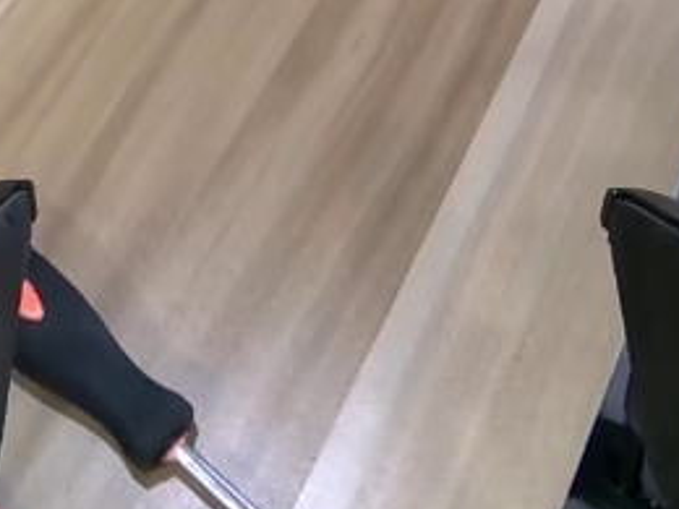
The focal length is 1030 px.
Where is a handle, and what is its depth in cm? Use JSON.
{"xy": [74, 358], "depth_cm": 23.2}
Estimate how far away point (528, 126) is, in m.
0.273
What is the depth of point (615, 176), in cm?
26.6
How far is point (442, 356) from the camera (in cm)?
24.3
